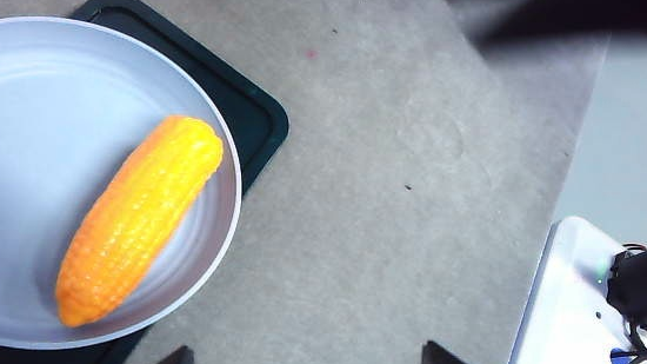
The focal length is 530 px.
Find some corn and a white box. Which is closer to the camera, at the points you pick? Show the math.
Corn: at (138, 217), depth ≈ 28.9 cm
White box: at (584, 349), depth ≈ 42.8 cm
Compare the depths: 28.9 < 42.8
Closer to the camera: corn
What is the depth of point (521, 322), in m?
0.419
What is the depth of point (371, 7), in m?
0.487
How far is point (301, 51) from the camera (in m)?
0.438
